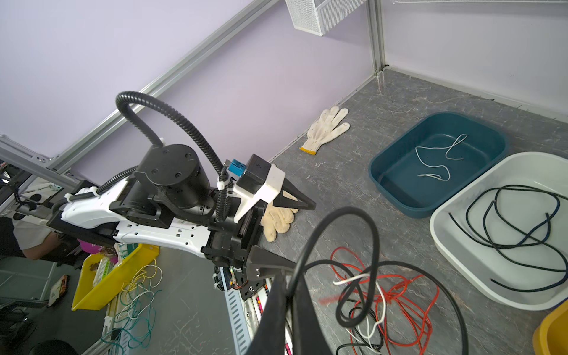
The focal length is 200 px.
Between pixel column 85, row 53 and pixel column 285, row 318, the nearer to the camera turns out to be pixel column 285, row 318.
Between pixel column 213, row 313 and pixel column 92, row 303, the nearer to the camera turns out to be pixel column 213, row 313.
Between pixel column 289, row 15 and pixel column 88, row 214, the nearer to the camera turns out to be pixel column 88, row 214.
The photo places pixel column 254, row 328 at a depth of 46 cm.
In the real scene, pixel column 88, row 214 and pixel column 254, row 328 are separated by 40 cm, point to point.
